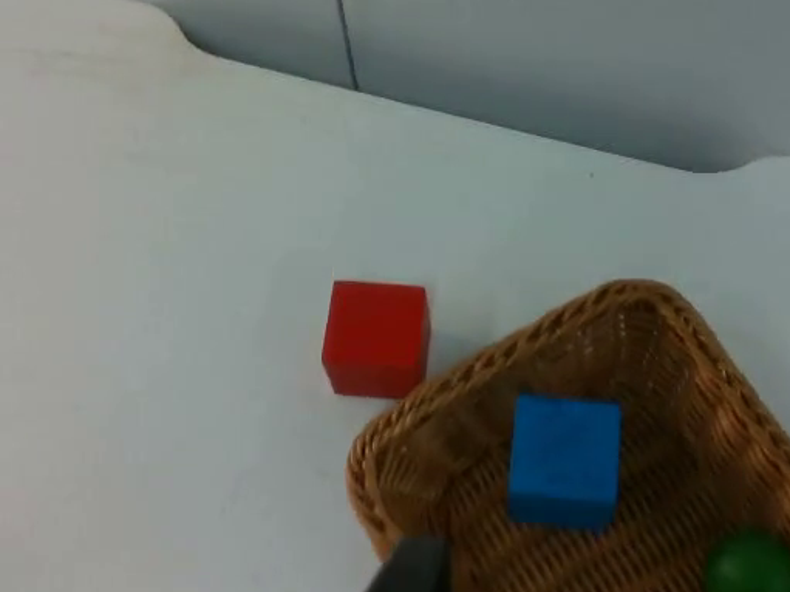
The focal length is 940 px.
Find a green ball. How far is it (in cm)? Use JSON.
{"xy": [753, 578], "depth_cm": 42.6}
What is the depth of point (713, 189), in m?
0.576
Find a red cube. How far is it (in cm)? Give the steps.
Position in the image: (376, 342)
Endpoints: (371, 397), (380, 283)
Span in the image = √((380 − 371)² + (397 − 283)²) = 114 px
Real span ≈ 6.3 cm
Depth = focal length × real span / span in the image = 940 × 6.3 / 114 = 51.9 cm
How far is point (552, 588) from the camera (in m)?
0.457
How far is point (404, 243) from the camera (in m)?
0.561
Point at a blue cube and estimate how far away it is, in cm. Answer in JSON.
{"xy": [565, 439], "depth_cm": 43.4}
